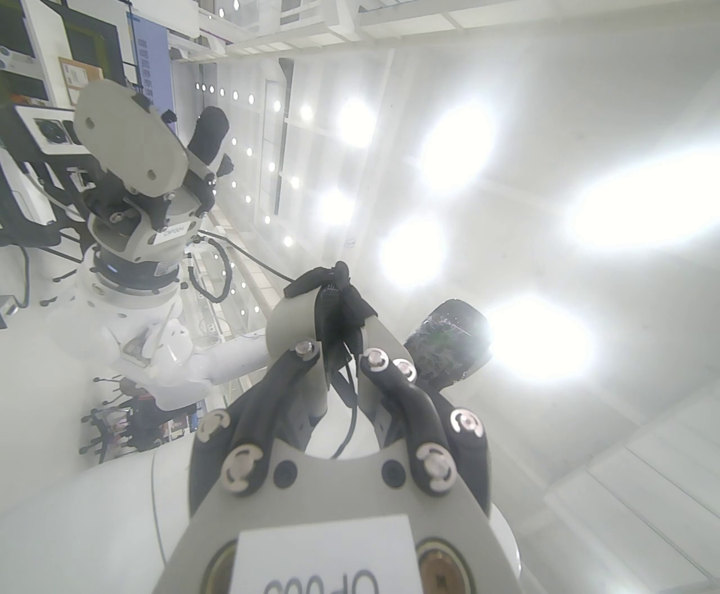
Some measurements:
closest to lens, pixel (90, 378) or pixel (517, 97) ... Pixel (517, 97)
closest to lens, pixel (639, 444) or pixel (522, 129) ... Pixel (639, 444)
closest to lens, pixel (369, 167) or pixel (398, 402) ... Pixel (398, 402)
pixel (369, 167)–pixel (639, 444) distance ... 342 centimetres
